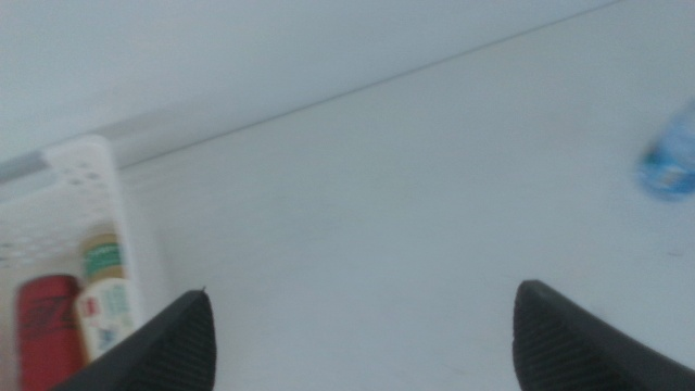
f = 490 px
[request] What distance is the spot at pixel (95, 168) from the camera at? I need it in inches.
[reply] Looks like 17.6 inches.
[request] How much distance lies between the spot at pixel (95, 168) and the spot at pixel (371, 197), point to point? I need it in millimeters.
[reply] It's about 279 millimeters.
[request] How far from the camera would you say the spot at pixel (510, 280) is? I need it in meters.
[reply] I'd say 0.492 meters.
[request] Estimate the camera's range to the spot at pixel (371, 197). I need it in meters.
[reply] Somewhere near 0.558 meters.
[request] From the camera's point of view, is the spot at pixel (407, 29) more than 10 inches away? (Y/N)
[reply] Y
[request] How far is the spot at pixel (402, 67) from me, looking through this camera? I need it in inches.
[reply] It's about 25.1 inches away.
